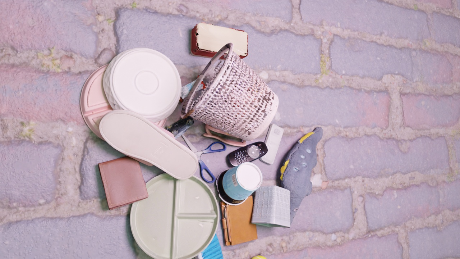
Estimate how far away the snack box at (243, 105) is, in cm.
99.8
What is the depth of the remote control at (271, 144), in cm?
105.4
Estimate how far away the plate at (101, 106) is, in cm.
87.4
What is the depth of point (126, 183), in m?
0.83
